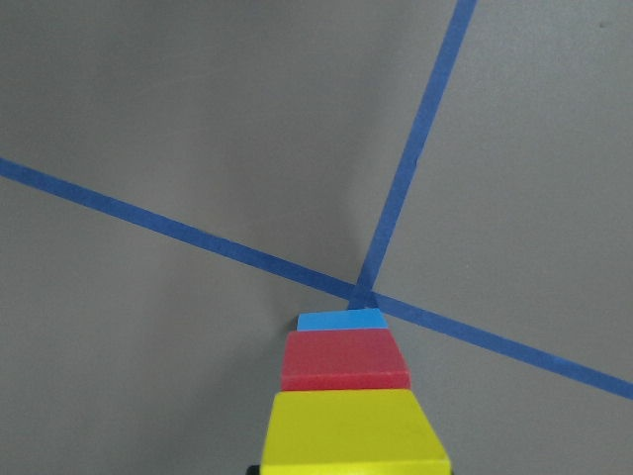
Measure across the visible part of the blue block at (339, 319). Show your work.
Physical size: about 4.7 cm
Edges: (297, 321), (382, 318)
Apparent size = sqrt((382 - 297)^2 + (321 - 318)^2) = 85 px
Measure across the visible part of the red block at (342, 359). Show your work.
Physical size: about 4.8 cm
Edges: (284, 360), (403, 358)
Apparent size = sqrt((403 - 284)^2 + (360 - 358)^2) = 119 px
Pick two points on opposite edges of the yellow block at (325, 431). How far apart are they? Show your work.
Physical size: about 5.1 cm
Edges: (268, 431), (433, 431)
Apparent size = 433 - 268 = 165 px
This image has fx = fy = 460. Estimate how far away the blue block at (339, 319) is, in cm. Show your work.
Depth = focal length * physical size / apparent size = 460 * 4.7 / 85 = 25.4 cm
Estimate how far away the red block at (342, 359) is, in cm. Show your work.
Depth = focal length * physical size / apparent size = 460 * 4.8 / 119 = 18.6 cm
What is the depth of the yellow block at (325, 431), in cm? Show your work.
Depth = focal length * physical size / apparent size = 460 * 5.1 / 165 = 14.2 cm
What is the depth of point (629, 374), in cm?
27.3
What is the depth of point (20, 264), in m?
0.269
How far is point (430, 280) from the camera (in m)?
0.268
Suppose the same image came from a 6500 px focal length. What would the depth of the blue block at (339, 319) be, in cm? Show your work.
Depth = focal length * physical size / apparent size = 6500 * 4.7 / 85 = 359.4 cm
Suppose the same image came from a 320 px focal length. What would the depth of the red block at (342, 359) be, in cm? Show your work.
Depth = focal length * physical size / apparent size = 320 * 4.8 / 119 = 12.9 cm
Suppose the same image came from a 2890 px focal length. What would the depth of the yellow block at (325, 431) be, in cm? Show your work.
Depth = focal length * physical size / apparent size = 2890 * 5.1 / 165 = 89.3 cm
